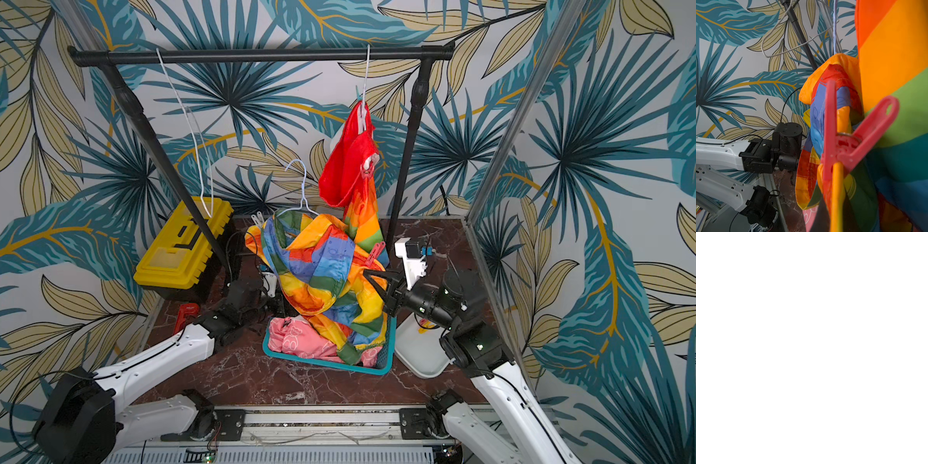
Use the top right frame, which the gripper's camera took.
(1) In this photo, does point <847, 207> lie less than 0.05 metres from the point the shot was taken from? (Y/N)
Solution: N
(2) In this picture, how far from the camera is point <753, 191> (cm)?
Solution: I'd estimate 49.8 centimetres.
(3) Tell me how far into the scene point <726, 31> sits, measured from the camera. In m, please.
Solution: That's 0.628 metres.
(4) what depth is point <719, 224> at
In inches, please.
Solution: It's roughly 26.9 inches from the lens.
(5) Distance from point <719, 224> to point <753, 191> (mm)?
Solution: Approximately 359 millimetres.
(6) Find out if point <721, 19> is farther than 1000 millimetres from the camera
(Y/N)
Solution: N
